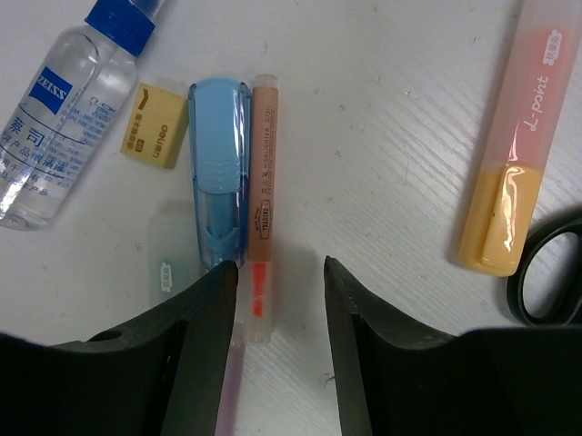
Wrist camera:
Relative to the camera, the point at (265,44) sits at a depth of 158 millimetres.
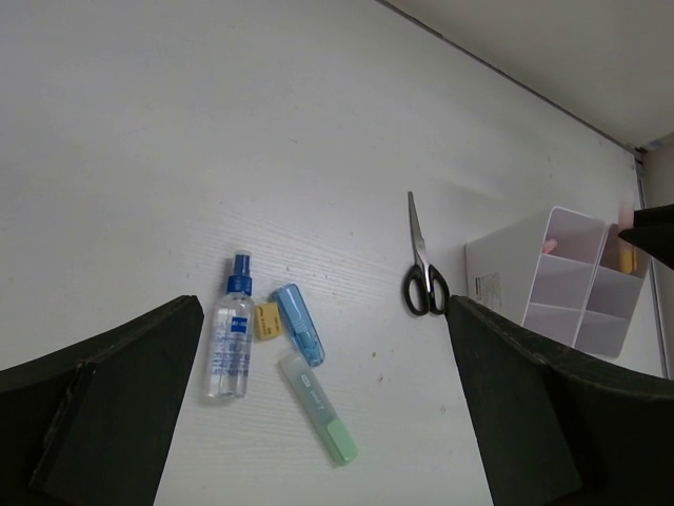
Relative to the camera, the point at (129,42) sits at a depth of 400 millimetres.
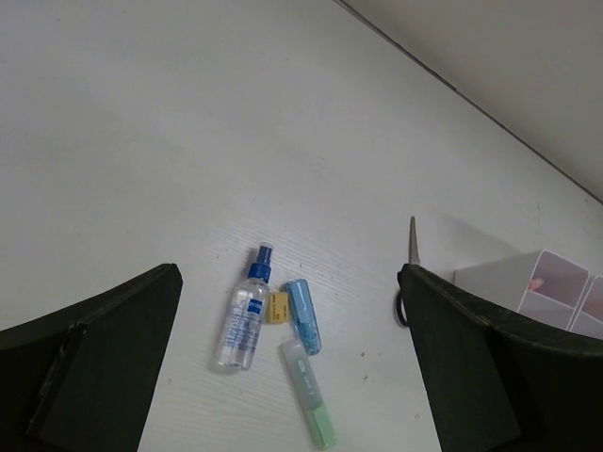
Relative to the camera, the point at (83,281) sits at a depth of 330 millimetres.
